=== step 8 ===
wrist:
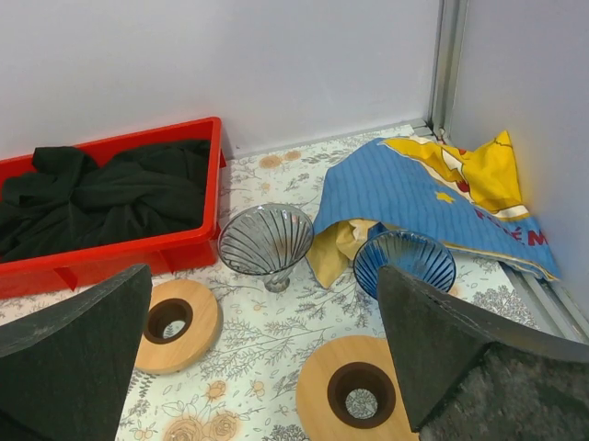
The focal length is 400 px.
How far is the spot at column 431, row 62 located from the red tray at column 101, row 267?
The segment joining the spot at column 431, row 62 and the red tray at column 101, row 267 has a length of 24 inches.
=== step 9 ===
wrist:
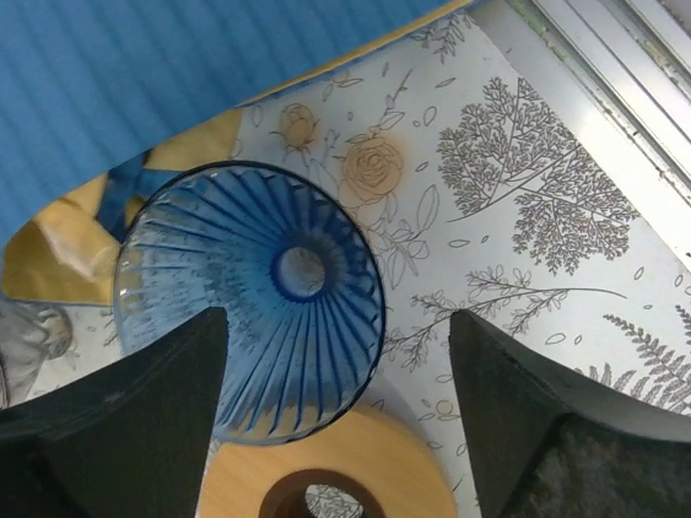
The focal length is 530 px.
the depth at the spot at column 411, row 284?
From the lens, the spot at column 411, row 284 is about 10 inches away.
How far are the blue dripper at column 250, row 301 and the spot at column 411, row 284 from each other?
Measured in 3D, the distance from the blue dripper at column 250, row 301 to the spot at column 411, row 284 is 3 inches.
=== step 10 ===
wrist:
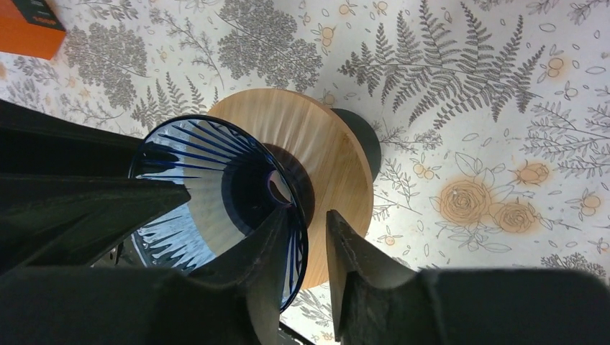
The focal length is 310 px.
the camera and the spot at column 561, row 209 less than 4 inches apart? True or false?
False.
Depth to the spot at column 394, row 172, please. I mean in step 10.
Seen from the camera, the spot at column 394, row 172 lies at a depth of 11 inches.
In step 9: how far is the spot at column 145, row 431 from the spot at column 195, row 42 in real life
Measured point to point, the spot at column 195, row 42 and the spot at column 145, row 431 are 6 inches apart.
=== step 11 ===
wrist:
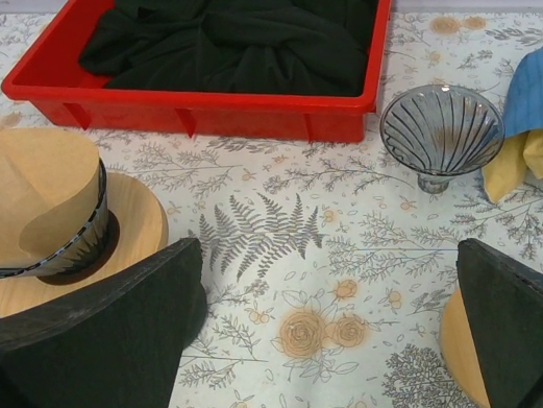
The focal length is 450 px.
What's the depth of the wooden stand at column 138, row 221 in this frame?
The distance from the camera to the wooden stand at column 138, row 221 is 13 inches.
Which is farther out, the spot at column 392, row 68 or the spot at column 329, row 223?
Of the pair the spot at column 392, row 68 and the spot at column 329, row 223, the one farther out is the spot at column 392, row 68.
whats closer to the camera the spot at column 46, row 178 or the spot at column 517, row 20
Comparing the spot at column 46, row 178 and the spot at column 517, row 20, the smaller distance from the camera belongs to the spot at column 46, row 178.
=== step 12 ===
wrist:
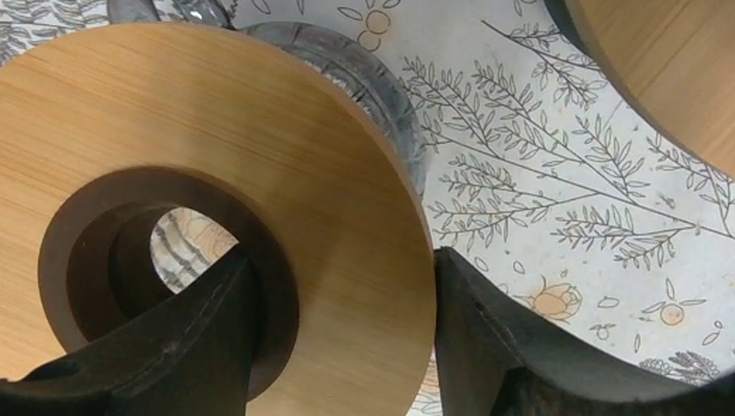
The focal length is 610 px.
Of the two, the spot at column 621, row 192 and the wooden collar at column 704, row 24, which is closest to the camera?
Measured from the camera, the closer of the spot at column 621, row 192 and the wooden collar at column 704, row 24 is the wooden collar at column 704, row 24.
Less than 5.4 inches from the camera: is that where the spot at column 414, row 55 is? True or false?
False.
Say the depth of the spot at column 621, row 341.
The distance from the camera to the spot at column 621, row 341 is 10 inches.
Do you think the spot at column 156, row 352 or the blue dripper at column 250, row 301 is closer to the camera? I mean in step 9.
Of the spot at column 156, row 352 and the blue dripper at column 250, row 301, the camera is closer to the spot at column 156, row 352.
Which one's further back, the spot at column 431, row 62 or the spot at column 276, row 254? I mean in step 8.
Comparing the spot at column 276, row 254 and the spot at column 431, row 62, the more distant object is the spot at column 431, row 62.
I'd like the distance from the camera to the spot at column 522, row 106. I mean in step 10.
The camera is separated from the spot at column 522, row 106 by 9 inches.
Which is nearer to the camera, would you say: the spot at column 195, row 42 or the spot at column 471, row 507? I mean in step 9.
The nearer to the camera, of the spot at column 195, row 42 and the spot at column 471, row 507, is the spot at column 195, row 42.
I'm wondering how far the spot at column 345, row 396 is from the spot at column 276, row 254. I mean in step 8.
The distance separating the spot at column 276, row 254 and the spot at column 345, row 396 is roughly 7 inches.
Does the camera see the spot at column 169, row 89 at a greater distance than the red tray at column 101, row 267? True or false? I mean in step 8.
True.
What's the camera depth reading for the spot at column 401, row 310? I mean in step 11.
Along the camera's viewing axis, the spot at column 401, row 310 is 15 inches out.
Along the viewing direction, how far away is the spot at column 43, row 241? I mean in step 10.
The distance from the camera to the spot at column 43, row 241 is 5 inches.
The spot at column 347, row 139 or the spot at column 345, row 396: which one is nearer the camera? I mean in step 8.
For the spot at column 347, row 139 versus the spot at column 345, row 396, closer to the camera is the spot at column 345, row 396.
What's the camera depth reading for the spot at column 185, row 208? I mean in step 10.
The distance between the lens and the spot at column 185, row 208 is 7 inches.
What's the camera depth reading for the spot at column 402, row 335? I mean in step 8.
The z-distance from the camera to the spot at column 402, row 335 is 5 inches.
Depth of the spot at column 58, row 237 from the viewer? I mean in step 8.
The camera sees the spot at column 58, row 237 at a depth of 22 inches.
